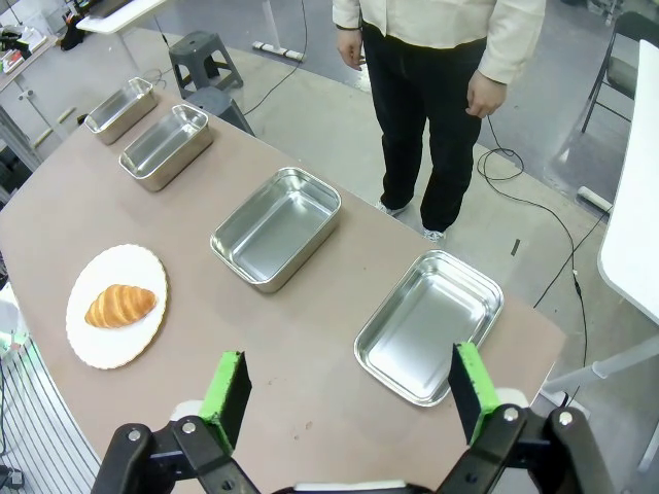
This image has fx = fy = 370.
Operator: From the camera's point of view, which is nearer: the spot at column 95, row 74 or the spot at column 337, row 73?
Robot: The spot at column 337, row 73.
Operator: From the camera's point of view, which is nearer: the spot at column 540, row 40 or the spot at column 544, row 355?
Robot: The spot at column 544, row 355.
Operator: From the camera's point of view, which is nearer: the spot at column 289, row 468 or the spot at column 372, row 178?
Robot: The spot at column 289, row 468.
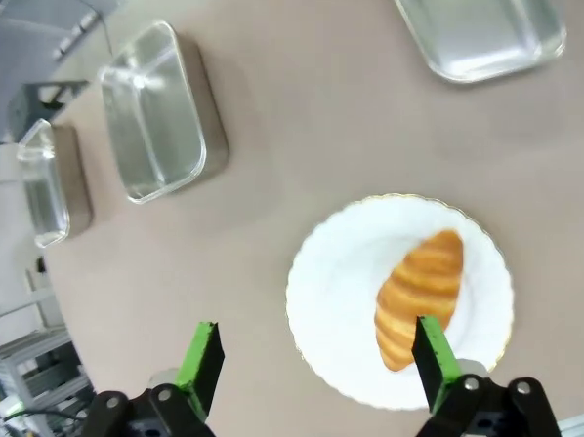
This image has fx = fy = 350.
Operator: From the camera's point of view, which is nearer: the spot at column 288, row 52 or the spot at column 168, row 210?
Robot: The spot at column 288, row 52.
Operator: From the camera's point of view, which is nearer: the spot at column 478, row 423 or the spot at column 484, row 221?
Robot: The spot at column 478, row 423.
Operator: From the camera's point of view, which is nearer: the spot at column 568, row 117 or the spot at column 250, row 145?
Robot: The spot at column 568, row 117.
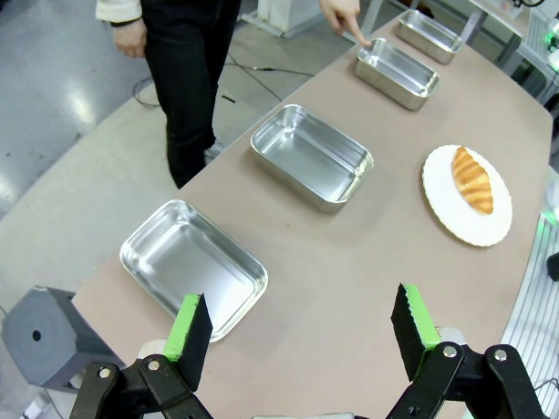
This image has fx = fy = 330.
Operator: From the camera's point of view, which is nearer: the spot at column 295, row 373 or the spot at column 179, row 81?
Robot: The spot at column 295, row 373.
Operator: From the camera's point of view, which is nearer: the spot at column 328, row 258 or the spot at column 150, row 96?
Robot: The spot at column 328, row 258.
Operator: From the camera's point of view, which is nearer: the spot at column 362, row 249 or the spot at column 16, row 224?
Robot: The spot at column 362, row 249.
